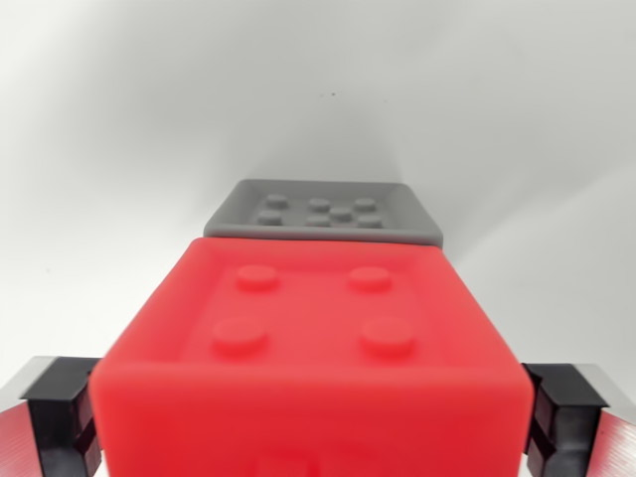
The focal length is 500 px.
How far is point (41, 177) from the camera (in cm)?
15.7
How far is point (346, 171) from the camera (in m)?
0.157
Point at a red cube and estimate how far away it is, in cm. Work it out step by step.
Position in the image: (279, 358)
Edge pixels: (104, 357), (514, 357)
Apparent span = 514 - 104 = 410 px
True span ≈ 5.5 cm
Distance from the camera = focal length × true span / apparent span = 500 × 5.5 / 410 = 6.7 cm
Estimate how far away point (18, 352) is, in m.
0.176
